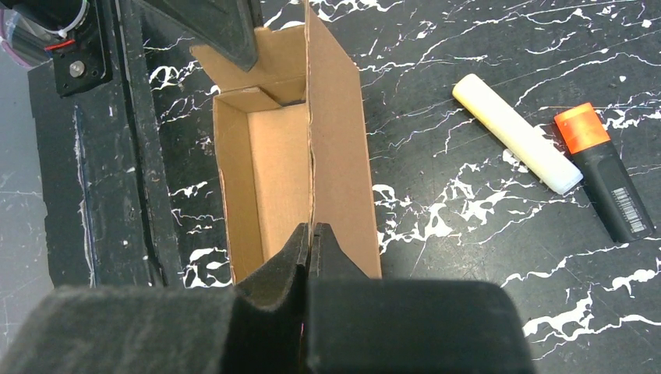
At full length, the orange-capped black marker at pixel <611, 191> measures close to 10.4 cm.
